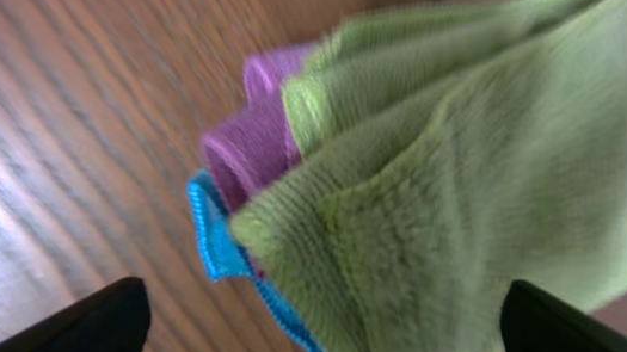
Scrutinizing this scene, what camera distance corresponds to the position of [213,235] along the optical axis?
0.553 feet

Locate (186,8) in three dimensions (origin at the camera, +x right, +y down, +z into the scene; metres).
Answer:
(-0.053, -0.071, 0.162)

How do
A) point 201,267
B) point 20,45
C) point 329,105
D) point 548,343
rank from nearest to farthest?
point 548,343 < point 329,105 < point 20,45 < point 201,267

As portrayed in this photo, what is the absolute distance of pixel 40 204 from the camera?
15.7 cm

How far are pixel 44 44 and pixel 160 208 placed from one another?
7.8 centimetres

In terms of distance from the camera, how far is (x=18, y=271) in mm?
159

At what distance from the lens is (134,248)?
0.172 m

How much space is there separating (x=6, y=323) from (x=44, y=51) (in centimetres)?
11.1

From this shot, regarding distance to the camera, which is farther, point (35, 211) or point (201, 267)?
point (201, 267)

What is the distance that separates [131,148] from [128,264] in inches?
2.01

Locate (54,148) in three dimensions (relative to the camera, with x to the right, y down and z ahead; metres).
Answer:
(-0.103, -0.011, 0.155)

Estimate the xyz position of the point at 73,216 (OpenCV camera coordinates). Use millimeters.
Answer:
(-99, 17, 162)

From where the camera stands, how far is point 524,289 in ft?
0.284

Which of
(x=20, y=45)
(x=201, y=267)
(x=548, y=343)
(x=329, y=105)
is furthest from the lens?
(x=201, y=267)

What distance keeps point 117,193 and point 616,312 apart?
353 millimetres

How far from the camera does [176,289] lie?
0.592 feet

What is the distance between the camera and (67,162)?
15.8 cm

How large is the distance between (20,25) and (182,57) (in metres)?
0.058

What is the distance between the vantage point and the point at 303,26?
17.7 centimetres

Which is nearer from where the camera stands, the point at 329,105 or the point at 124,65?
the point at 329,105

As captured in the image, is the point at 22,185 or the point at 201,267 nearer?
the point at 22,185

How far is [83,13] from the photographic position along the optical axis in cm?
15.1

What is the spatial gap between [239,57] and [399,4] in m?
0.085
